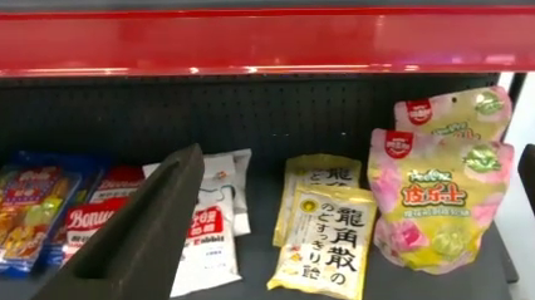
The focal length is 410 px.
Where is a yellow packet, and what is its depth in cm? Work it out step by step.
Location: (324, 250)
Opposite edges: (289, 234), (368, 248)
Apparent size = √((368 − 289)² + (248 − 234)²) = 80 px
Actual size ≈ 11.8 cm
Depth = focal length × actual size / apparent size = 410 × 11.8 / 80 = 60.5 cm
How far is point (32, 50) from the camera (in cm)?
26.6
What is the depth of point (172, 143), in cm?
73.8
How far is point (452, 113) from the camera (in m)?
0.56
